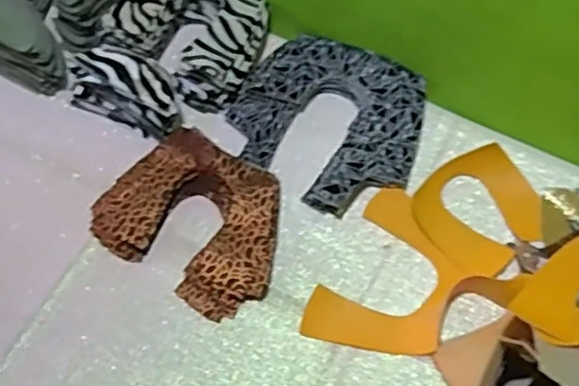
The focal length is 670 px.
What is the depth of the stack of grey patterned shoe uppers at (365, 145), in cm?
69.2
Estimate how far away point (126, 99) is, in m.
0.653
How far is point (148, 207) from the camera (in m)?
0.619
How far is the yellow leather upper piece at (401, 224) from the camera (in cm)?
62.3
